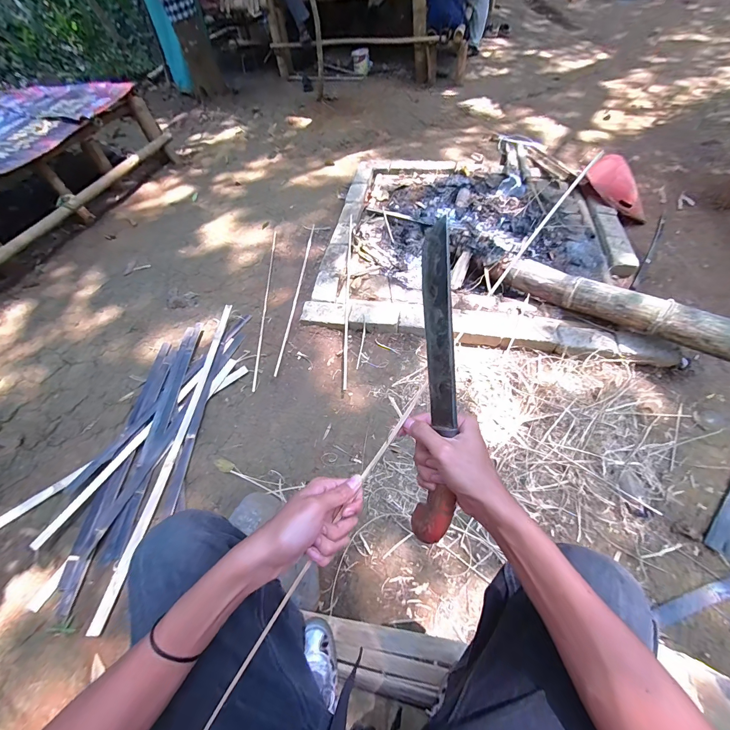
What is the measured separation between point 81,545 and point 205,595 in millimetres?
1043

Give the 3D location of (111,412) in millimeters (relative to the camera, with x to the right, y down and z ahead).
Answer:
(-996, 188, 1277)

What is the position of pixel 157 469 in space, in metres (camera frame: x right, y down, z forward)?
(-0.688, 0.347, 1.081)

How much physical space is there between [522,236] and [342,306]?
3.355ft

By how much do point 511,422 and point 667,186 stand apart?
6.741 ft

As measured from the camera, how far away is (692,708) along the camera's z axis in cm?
24.0

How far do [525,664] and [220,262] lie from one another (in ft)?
6.370

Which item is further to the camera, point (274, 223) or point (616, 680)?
point (274, 223)

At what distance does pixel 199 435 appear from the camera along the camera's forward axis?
1153 mm

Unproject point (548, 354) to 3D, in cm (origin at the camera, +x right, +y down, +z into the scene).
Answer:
(72.9, -4.3, 129.4)

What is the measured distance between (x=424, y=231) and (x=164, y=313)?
4.661 feet

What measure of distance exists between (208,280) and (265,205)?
30.16 inches

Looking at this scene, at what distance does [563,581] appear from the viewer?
28.0 cm

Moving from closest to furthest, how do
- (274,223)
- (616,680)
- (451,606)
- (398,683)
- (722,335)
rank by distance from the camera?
(616,680) < (398,683) < (451,606) < (722,335) < (274,223)

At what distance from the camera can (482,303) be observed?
1.430 metres

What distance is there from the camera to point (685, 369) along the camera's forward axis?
123.4 cm

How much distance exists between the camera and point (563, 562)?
11.22 inches

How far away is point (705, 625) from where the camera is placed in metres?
0.792

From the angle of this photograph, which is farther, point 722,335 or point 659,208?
point 659,208

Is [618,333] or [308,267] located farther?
[308,267]

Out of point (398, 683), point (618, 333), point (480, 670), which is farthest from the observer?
point (618, 333)

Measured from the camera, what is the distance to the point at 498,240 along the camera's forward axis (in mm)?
1653

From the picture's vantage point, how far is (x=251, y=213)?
2.112 m
